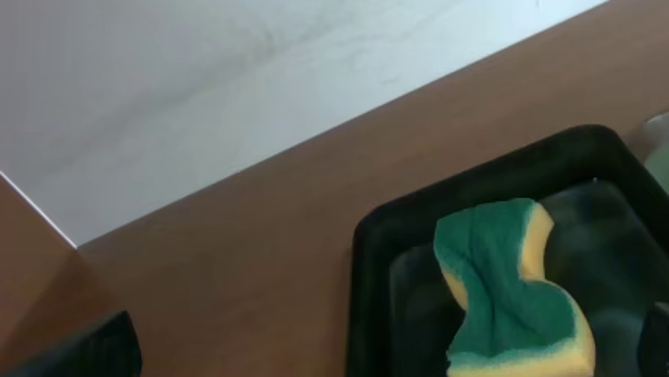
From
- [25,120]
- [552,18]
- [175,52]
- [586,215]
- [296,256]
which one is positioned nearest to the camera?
[586,215]

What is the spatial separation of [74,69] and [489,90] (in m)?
0.481

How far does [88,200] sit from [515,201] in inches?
24.04

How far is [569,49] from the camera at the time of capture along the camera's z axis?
1.634ft

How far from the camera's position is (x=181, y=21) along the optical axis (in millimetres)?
586

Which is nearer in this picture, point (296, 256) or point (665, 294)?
point (665, 294)

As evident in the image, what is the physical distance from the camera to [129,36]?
60.0 centimetres

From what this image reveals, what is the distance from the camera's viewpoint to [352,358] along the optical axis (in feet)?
0.922

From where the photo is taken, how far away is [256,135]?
0.660 meters

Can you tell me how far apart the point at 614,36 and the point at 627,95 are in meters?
0.116

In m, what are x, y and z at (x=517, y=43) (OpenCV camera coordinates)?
(0.215, -0.170, 0.570)

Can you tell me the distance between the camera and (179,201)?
2.351 ft

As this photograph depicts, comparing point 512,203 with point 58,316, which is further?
point 58,316

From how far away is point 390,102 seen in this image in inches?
24.44

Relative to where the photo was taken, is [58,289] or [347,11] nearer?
[347,11]

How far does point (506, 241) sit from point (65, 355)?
0.251 meters

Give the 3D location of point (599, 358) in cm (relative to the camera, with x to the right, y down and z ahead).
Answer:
(13.1, 8.4, 24.3)

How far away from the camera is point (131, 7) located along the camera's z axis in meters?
0.582

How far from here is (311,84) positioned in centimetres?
61.5

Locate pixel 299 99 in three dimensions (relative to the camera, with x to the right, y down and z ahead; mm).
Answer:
(-42, -109, 628)

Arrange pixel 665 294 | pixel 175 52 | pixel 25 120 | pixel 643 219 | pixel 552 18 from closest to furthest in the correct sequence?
pixel 665 294
pixel 643 219
pixel 552 18
pixel 175 52
pixel 25 120

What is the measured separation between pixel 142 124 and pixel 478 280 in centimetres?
51.3

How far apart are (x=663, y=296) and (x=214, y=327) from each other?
13.33 inches
